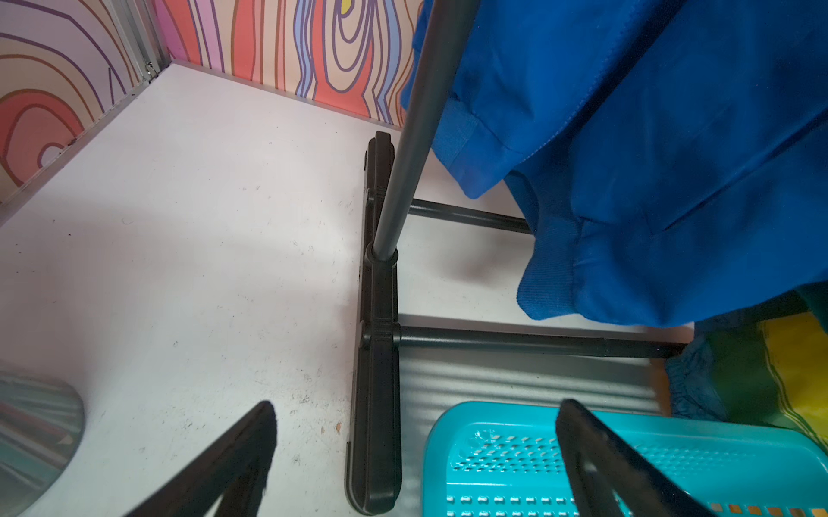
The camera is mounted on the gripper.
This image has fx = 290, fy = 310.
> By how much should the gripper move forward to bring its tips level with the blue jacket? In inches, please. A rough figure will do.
About 3 inches along the axis.
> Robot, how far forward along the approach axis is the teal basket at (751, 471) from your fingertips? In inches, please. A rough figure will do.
3 inches in the pointing direction.
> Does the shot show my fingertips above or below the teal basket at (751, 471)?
In the shot, the fingertips are above the teal basket at (751, 471).
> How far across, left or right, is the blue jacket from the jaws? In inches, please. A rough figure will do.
Should be 5 inches to the right.
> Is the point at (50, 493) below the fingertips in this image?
Yes.
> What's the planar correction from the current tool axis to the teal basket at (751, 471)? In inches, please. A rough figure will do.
You'd move 11 inches to the right and 7 inches down.
